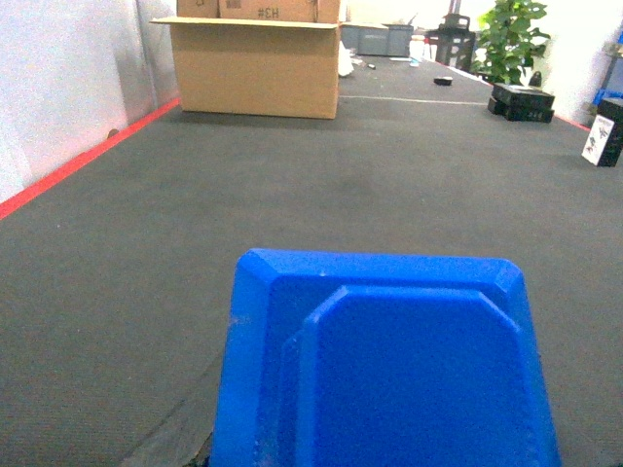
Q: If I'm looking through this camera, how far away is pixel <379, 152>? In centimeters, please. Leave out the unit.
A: 91.7
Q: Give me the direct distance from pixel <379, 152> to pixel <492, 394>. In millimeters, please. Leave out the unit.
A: 894
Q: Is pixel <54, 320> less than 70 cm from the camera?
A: yes
